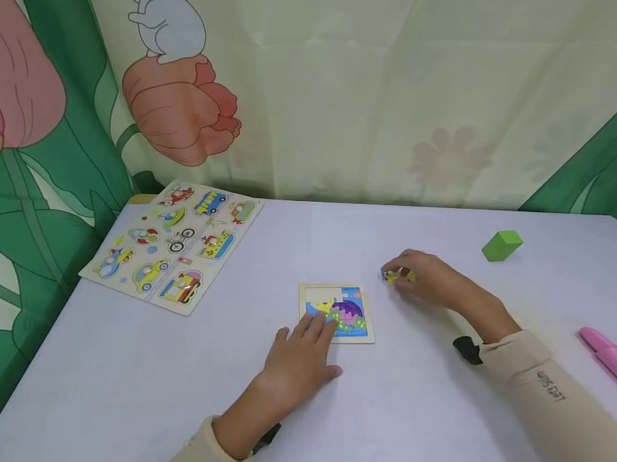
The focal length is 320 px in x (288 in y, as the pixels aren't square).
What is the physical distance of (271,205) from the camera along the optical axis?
686 millimetres

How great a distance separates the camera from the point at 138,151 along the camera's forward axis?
0.68m

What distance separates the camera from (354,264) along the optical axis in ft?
1.92

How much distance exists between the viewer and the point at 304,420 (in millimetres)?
409

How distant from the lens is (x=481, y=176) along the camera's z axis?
2.186 ft

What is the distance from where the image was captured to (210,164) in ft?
2.34

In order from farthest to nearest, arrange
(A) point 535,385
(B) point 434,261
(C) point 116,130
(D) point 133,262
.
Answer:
(C) point 116,130 > (D) point 133,262 > (B) point 434,261 > (A) point 535,385

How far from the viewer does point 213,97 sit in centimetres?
57.5

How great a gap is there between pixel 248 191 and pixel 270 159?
14.8 cm

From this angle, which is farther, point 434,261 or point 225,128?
point 225,128

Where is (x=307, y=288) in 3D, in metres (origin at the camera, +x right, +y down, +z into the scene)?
(-0.002, 0.106, 0.540)

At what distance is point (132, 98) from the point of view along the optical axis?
0.55m

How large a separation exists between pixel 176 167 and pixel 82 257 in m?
0.28

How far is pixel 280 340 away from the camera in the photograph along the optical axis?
43.7 cm

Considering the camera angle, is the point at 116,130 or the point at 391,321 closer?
the point at 391,321

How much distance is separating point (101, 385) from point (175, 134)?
18.60 inches

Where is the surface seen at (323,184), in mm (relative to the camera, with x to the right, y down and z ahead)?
(30, -113, 710)

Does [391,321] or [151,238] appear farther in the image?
[151,238]

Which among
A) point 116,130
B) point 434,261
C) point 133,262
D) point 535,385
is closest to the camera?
point 535,385

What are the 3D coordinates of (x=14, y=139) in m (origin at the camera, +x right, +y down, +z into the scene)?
(-0.444, -0.153, 0.456)

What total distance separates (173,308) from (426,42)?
0.58 m

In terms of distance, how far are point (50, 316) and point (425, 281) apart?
597 mm

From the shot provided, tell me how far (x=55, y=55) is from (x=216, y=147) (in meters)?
0.30
